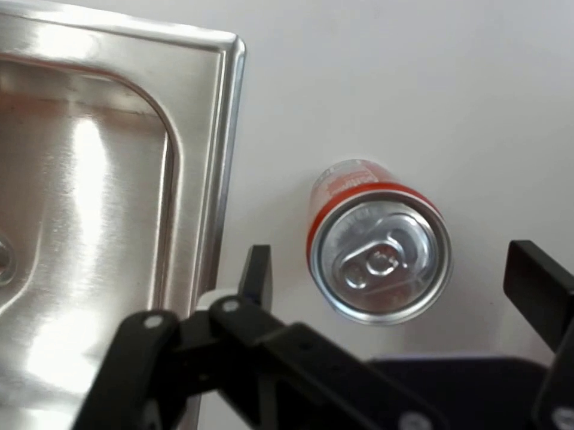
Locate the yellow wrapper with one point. No yellow wrapper in view
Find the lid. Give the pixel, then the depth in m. column 380, row 263, 0.170 m
